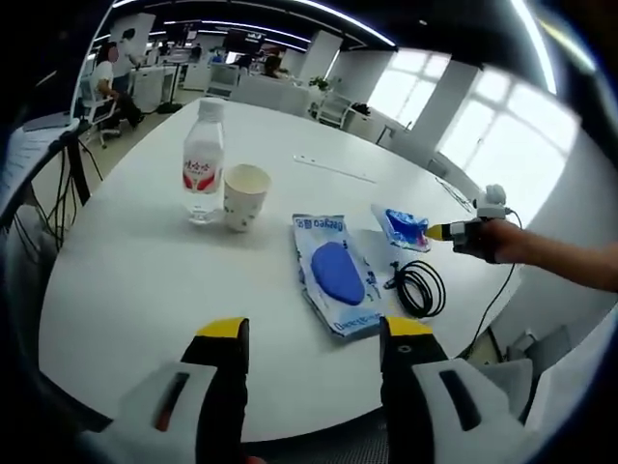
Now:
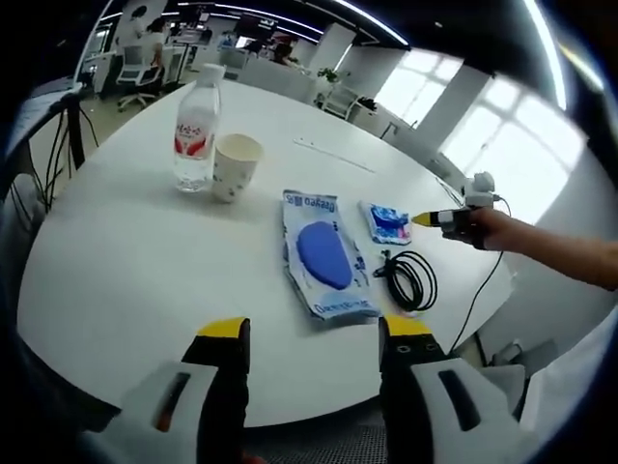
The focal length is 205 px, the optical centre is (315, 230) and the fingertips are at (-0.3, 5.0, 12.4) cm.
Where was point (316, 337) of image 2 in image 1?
[335, 352]
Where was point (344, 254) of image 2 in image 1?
[355, 271]
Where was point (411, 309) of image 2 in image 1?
[422, 316]
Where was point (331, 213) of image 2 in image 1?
[340, 232]
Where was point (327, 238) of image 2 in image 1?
[339, 257]
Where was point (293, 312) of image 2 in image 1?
[314, 332]
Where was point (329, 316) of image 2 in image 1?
[348, 332]
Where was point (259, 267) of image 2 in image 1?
[278, 292]
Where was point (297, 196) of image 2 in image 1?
[307, 219]
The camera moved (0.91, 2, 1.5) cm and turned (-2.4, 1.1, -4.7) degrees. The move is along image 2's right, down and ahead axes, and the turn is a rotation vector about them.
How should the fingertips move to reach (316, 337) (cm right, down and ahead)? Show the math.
In image 1: (335, 352)
Lens distortion: too large to triangulate
Depth ≈ 20.5 cm
Right of the camera ≈ 0.1 cm
Down from the camera ≈ 11.8 cm
Offset = (right, down, depth) - fingertips = (0.1, 11.8, 20.5) - (-0.3, 5.0, 12.4) = (0.4, 6.8, 8.1) cm
Between the fingers? no
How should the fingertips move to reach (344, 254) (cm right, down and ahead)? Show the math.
In image 1: (355, 271)
Lens distortion: too large to triangulate
Depth ≈ 29.6 cm
Right of the camera = (x - centre x) × depth / focal length = (344 - 315) × 29.6 / 205 = 4.2 cm
Down from the camera = (y - centre y) × depth / focal length = (254 - 230) × 29.6 / 205 = 3.5 cm
Offset = (right, down, depth) - fingertips = (4.2, 3.5, 29.6) - (-0.3, 5.0, 12.4) = (4.5, -1.5, 17.2) cm
Between the fingers? no
